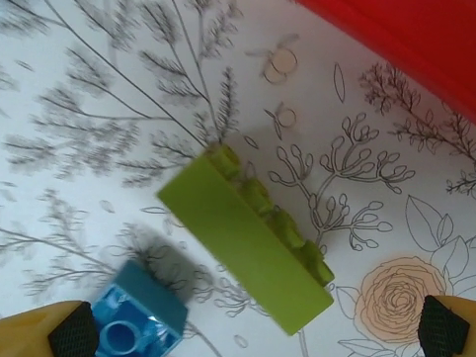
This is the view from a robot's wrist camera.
Would cropping away the left half of this picture keep the part of the red bin near (409,23) in view?
=> Yes.
Suppose the photo is turned upside down. Does the lime brick near (245,238) end up nearer the bottom than the blue brick near (121,338)?
=> Yes.
If this shot were displayed unmirrored, unlike a selfie preview, is the blue brick near (121,338) on the right or left of the lime brick near (245,238)?
=> Left.
Suppose the image is mirrored top-to-bottom; is the blue brick near (121,338) then positioned lower in it than the lime brick near (245,238)?
=> No.
Measuring sideways from the blue brick near (121,338), which edge of the frame, right or left, could a ruler reach in the shortest distance?
=> Left.
